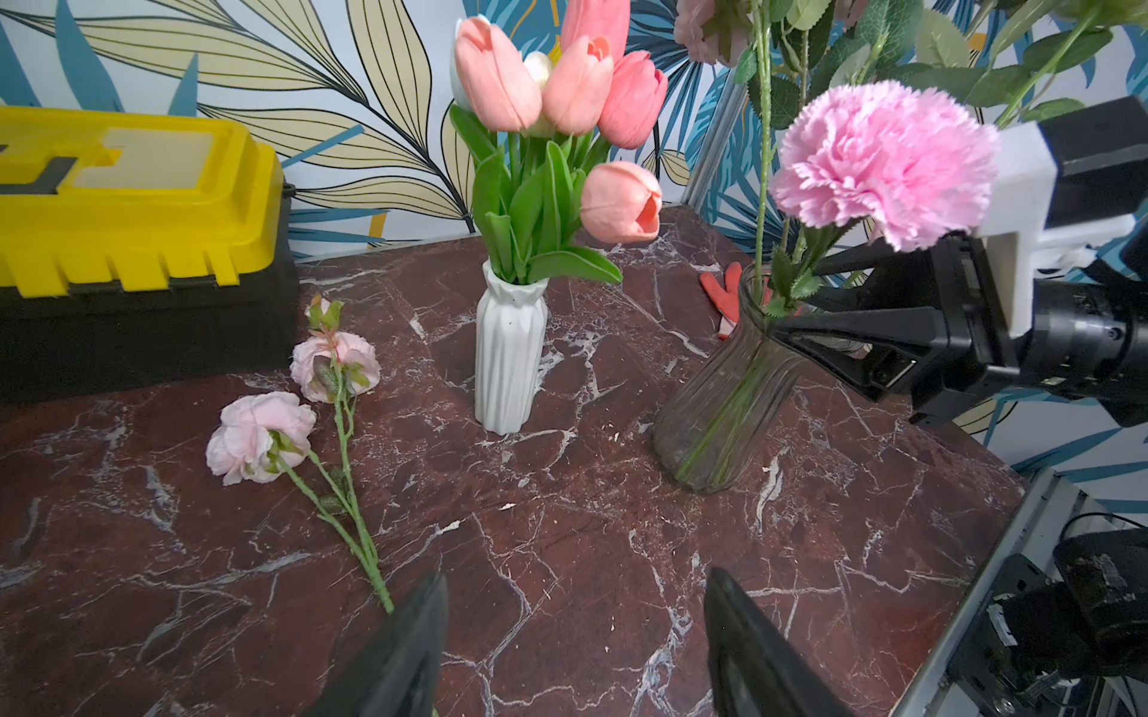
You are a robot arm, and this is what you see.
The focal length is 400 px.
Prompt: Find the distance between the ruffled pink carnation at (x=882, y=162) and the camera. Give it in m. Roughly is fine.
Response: 0.15 m.

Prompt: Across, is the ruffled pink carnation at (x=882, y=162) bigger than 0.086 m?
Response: Nope.

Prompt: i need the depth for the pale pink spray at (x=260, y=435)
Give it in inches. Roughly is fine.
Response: 13 in.

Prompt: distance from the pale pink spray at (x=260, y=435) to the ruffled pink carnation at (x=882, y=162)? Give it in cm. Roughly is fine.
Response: 43 cm.

